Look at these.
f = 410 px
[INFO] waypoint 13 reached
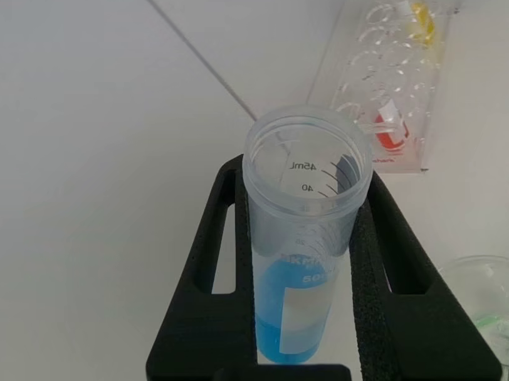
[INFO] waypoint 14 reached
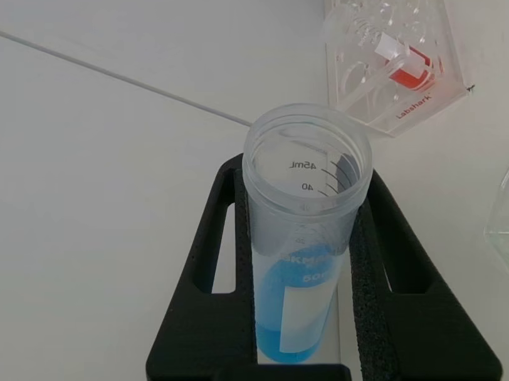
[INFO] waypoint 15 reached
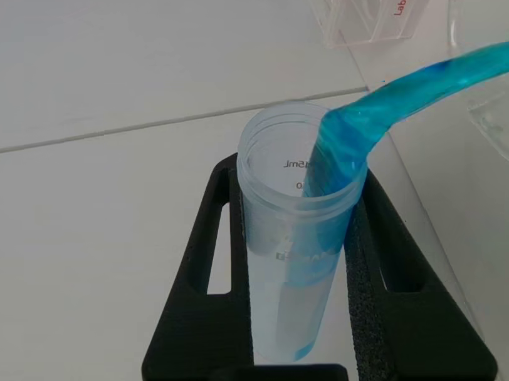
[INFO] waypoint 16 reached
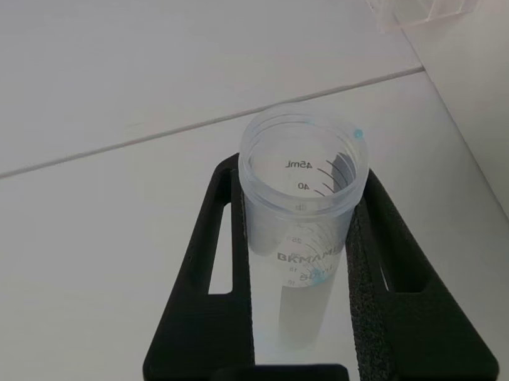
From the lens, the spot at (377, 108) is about 395 millimetres away.
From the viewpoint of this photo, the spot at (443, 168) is 367 millimetres away.
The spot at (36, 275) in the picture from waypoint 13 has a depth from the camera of 303 millimetres.
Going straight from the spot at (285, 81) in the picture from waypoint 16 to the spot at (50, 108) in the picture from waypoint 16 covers 241 millimetres.
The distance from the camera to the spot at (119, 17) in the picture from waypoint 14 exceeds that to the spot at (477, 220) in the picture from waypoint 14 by 75 millimetres.
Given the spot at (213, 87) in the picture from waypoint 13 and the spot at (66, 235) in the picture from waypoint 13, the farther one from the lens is the spot at (213, 87) in the picture from waypoint 13.
